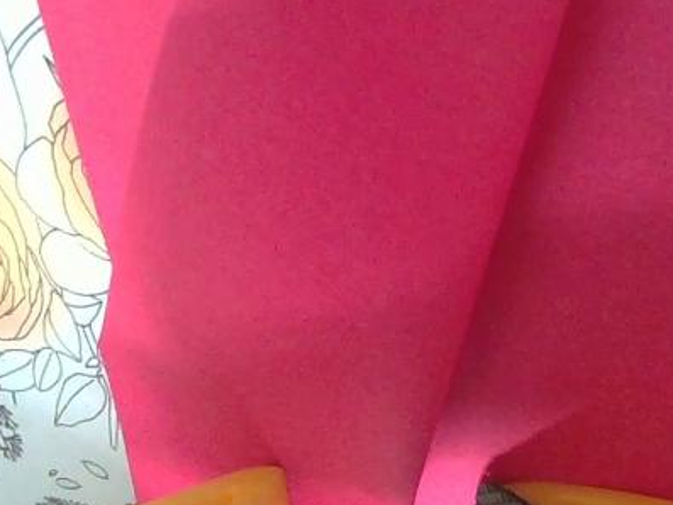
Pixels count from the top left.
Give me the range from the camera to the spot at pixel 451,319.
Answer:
7.6 centimetres
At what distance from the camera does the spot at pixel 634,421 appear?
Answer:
7.2 centimetres
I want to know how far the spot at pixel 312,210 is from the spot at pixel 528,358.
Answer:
3.0 centimetres
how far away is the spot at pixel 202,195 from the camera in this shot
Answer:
8.2 centimetres
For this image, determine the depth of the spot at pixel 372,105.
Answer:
6.8 centimetres
